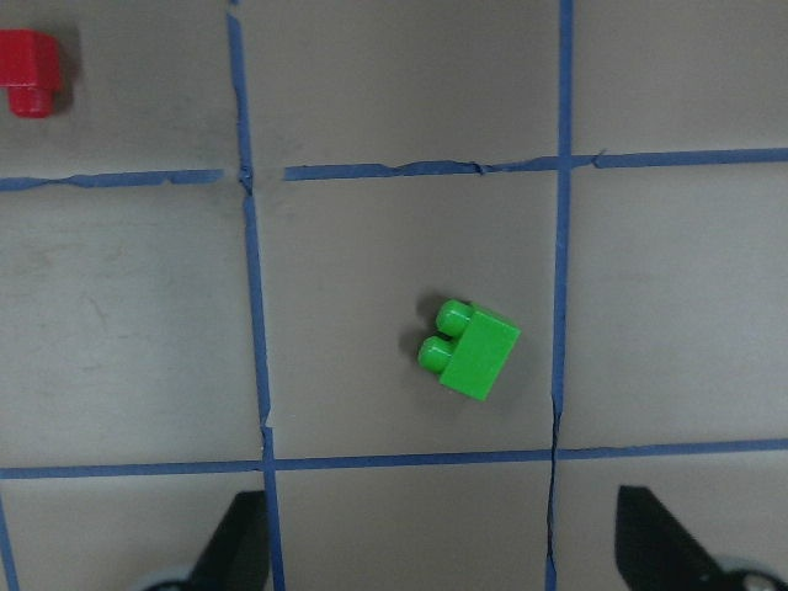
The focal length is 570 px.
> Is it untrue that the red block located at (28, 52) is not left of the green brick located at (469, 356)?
yes
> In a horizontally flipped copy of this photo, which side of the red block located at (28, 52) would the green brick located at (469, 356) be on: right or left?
left
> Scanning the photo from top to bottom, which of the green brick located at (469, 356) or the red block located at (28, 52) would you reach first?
the red block
